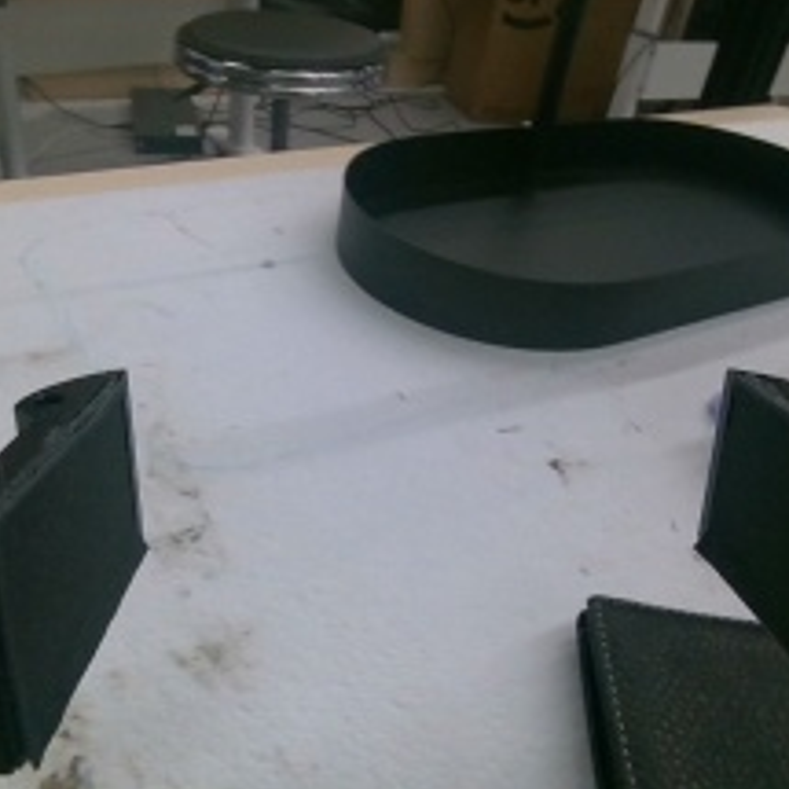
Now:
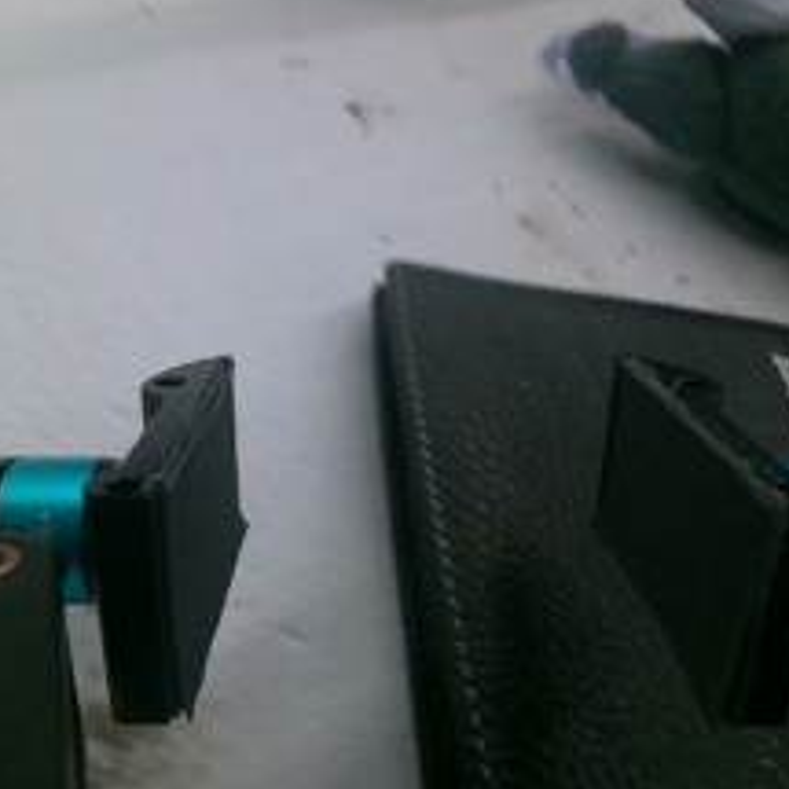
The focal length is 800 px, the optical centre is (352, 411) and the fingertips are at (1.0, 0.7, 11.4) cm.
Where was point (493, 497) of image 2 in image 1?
out of view
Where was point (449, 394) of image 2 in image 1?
[641, 704]
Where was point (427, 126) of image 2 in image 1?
[613, 476]
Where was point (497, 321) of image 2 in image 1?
[677, 644]
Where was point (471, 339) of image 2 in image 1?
[656, 659]
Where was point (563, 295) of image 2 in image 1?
[732, 623]
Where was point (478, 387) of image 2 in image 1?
[664, 699]
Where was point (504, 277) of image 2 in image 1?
[682, 608]
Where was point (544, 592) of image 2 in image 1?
out of view
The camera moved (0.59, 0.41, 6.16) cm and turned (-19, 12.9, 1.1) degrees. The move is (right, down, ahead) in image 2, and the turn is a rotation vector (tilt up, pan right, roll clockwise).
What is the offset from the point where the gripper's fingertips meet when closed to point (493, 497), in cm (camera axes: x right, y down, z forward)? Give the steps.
Match in image 1: out of view, so can't triangulate
Depth ≈ 12.5 cm
Right of the camera = (x − centre x) × depth / focal length = (493 − 352) × 12.5 / 800 = 2.2 cm
Down from the camera = (y − centre y) × depth / focal length = (497 − 411) × 12.5 / 800 = 1.3 cm
Offset = (right, down, depth) − fingertips = (2.2, 1.3, 12.5) − (1.0, 0.7, 11.4) = (1.2, 0.6, 1.1) cm
If I closed now, would that point be between the fingertips? maybe
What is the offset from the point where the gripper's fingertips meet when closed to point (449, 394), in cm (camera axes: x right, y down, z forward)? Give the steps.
Match in image 1: (641, 704)
Lens distortion: small, but the point shifts too little to triangulate reliably
Depth ≈ 14.0 cm
Right of the camera = (x − centre x) × depth / focal length = (449 − 352) × 14.0 / 800 = 1.7 cm
Down from the camera = (y − centre y) × depth / focal length = (394 − 411) × 14.0 / 800 = -0.3 cm
Offset = (right, down, depth) − fingertips = (1.7, -0.3, 14.0) − (1.0, 0.7, 11.4) = (0.7, -1.0, 2.6) cm
If I closed now, would that point be between the fingertips? no
